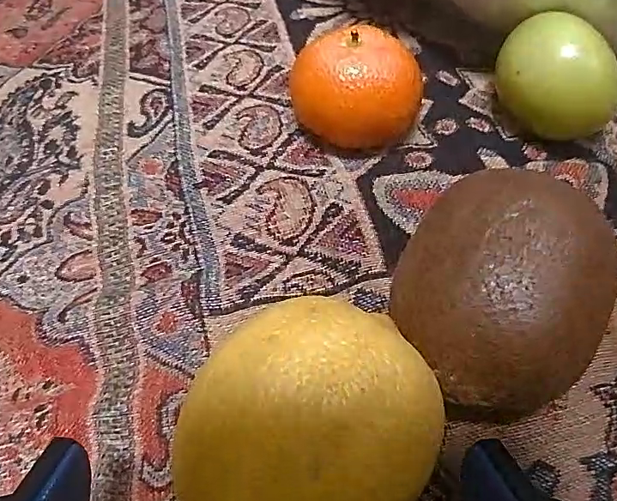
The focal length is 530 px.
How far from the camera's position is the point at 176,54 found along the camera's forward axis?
23.3 centimetres

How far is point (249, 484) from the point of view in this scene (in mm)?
87

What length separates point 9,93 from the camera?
23.4 centimetres

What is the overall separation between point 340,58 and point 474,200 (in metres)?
0.07

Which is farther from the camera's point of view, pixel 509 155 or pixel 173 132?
pixel 173 132

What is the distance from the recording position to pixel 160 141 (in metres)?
0.20

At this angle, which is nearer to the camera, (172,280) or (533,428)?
(533,428)

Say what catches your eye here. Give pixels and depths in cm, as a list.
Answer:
- yellow lemon (305,431): 8.8 cm
- cloth-covered table (41,130): 21.3 cm
- brown kiwi (508,288): 10.9 cm

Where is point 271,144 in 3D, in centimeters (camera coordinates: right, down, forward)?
(-1.3, -4.0, 19.3)

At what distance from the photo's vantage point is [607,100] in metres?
0.16

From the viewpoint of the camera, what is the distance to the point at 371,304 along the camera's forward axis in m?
0.15

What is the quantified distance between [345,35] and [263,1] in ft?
0.35

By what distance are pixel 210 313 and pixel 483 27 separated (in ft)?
0.55

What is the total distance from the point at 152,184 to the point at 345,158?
7.1cm

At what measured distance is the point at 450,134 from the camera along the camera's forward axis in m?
0.19

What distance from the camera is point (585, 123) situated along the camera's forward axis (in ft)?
0.54

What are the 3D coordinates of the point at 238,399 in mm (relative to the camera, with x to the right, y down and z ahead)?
(-13, 27, 92)
